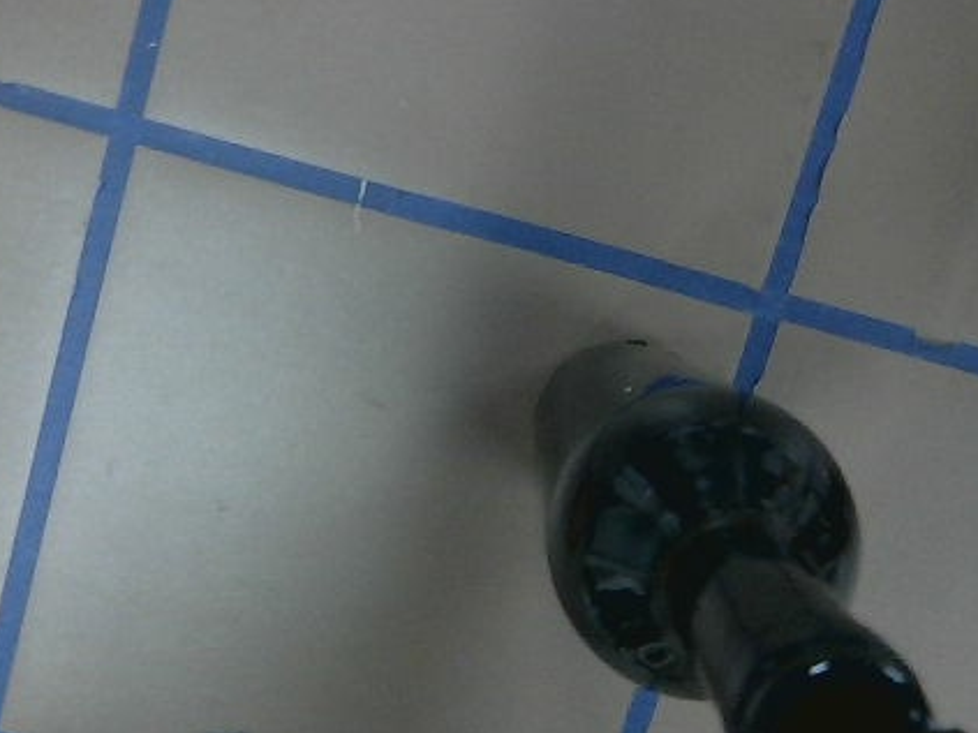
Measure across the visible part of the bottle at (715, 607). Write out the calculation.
Actual size ≈ 6.4 cm
Opposite edges: (647, 686), (838, 469)
Size in pixels = √((838 - 647)² + (686 - 469)²) = 289 px
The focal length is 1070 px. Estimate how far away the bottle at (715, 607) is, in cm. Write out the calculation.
Distance from the camera = focal length · actual size / size in pixels = 1070 · 6.4 / 289 = 23.7 cm
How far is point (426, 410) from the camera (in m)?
0.395
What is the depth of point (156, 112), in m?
0.380
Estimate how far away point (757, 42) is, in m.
0.378
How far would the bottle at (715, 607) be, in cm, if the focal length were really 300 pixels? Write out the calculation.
Distance from the camera = focal length · actual size / size in pixels = 300 · 6.4 / 289 = 6.6 cm
